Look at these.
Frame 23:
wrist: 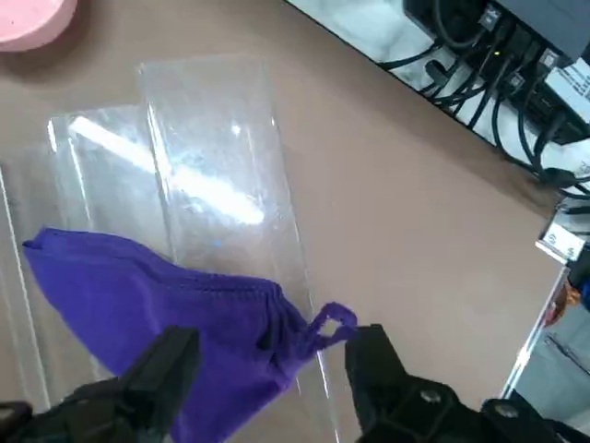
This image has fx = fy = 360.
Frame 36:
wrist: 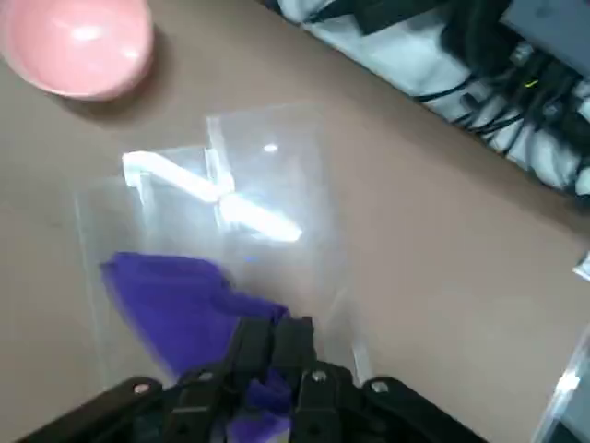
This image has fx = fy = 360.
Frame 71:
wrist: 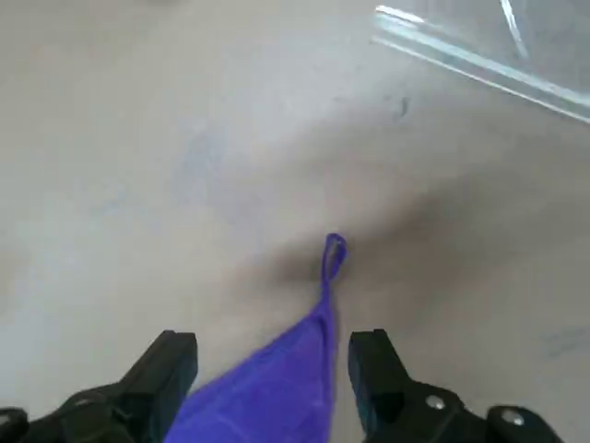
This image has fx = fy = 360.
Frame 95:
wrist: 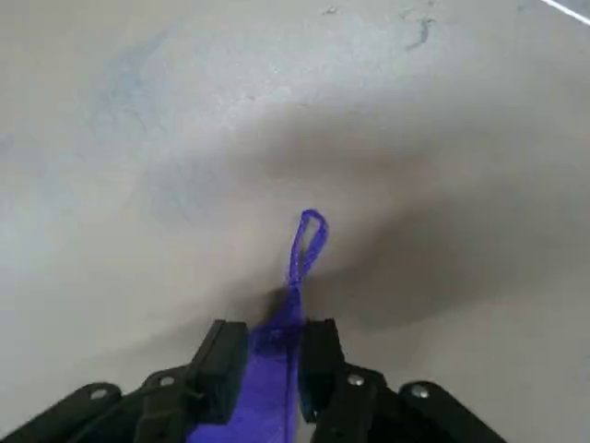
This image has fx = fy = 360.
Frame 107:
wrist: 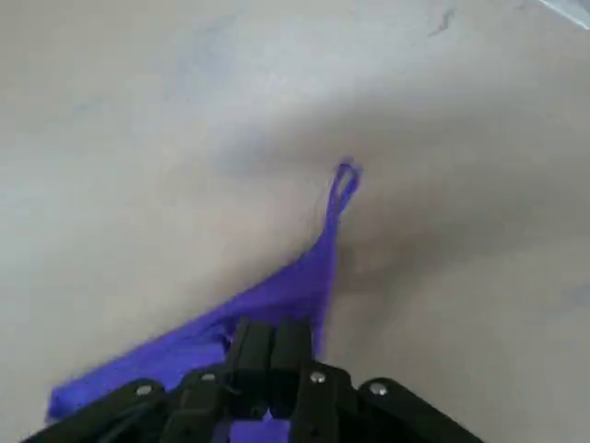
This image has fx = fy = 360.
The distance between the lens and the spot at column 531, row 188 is 19.2 cm.
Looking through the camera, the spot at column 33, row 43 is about 19.9 cm away.
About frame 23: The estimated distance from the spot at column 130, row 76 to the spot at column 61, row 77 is 6.3 cm.
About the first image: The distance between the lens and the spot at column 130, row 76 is 34.6 cm.
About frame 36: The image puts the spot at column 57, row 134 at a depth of 37.9 cm.
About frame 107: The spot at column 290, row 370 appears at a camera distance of 11.0 cm.
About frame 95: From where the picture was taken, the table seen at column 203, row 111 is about 15.5 cm away.
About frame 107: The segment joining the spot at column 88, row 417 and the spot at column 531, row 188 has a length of 21.7 cm.
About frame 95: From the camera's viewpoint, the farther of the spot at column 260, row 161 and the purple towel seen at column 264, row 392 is the purple towel seen at column 264, row 392.
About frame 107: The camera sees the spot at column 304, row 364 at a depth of 11.1 cm.
